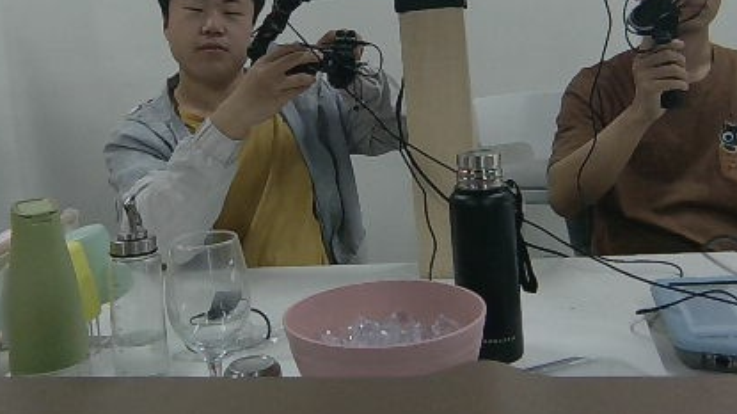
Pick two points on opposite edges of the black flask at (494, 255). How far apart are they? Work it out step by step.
Physical size ≈ 6.7 cm
Opposite edges: (454, 258), (518, 254)
Apparent size = sqrt((518 - 454)^2 + (258 - 254)^2) = 64 px
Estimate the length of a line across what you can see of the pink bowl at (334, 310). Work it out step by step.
Physical size ≈ 19.0 cm
Opposite edges: (286, 328), (482, 328)
Apparent size = 482 - 286 = 196 px
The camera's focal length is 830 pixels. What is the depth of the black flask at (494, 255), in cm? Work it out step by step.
Distance from the camera = focal length * physical size / apparent size = 830 * 6.7 / 64 = 86.9 cm
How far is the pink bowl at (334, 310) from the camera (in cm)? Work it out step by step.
Distance from the camera = focal length * physical size / apparent size = 830 * 19.0 / 196 = 80.5 cm
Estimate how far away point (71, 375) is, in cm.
74.9
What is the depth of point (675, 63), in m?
1.260
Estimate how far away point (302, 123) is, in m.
1.507
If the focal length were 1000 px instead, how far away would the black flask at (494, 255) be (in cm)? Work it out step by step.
Distance from the camera = focal length * physical size / apparent size = 1000 * 6.7 / 64 = 104.7 cm
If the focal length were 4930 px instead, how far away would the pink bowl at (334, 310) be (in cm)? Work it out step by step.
Distance from the camera = focal length * physical size / apparent size = 4930 * 19.0 / 196 = 477.9 cm
